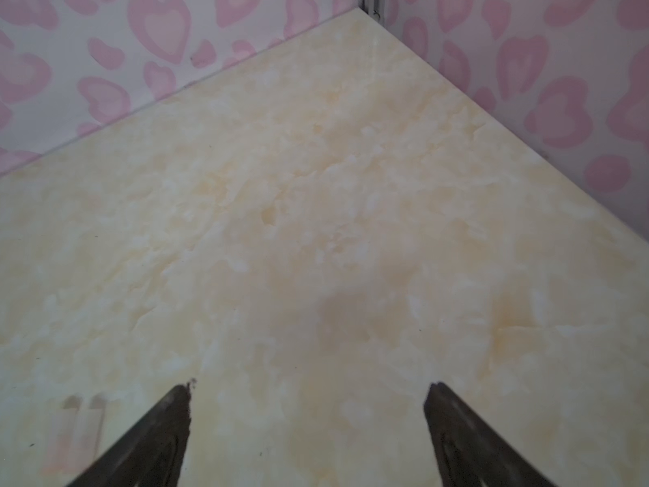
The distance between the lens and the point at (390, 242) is 235 mm.
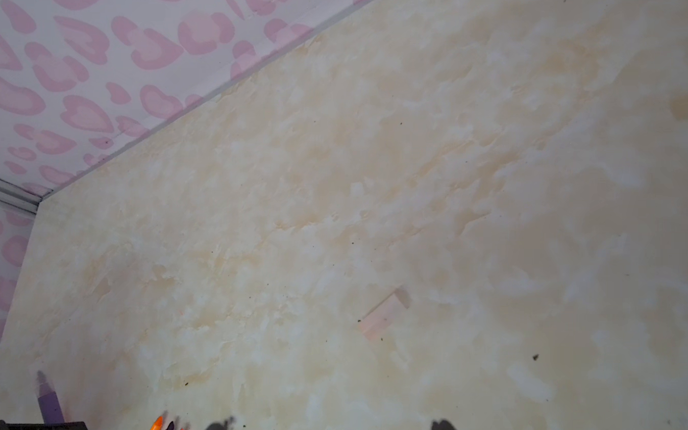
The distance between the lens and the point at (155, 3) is 418 mm.
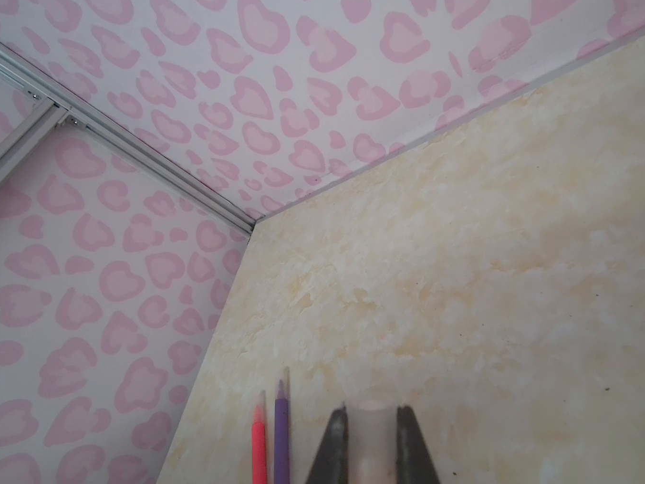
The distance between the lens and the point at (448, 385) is 276 mm.
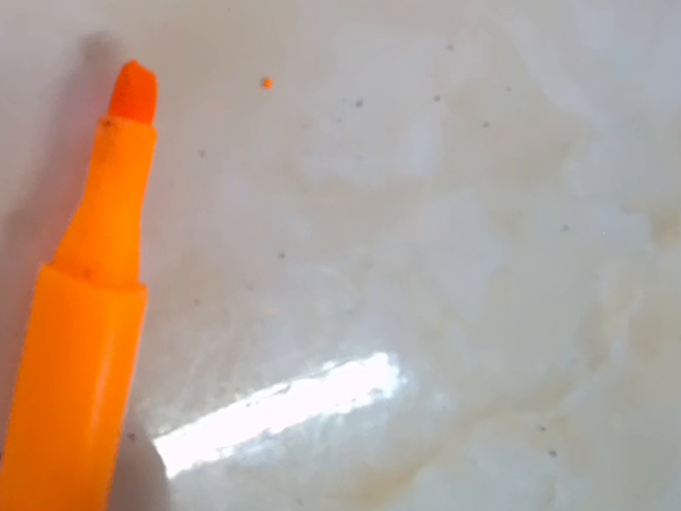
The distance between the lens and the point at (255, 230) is 104 mm.
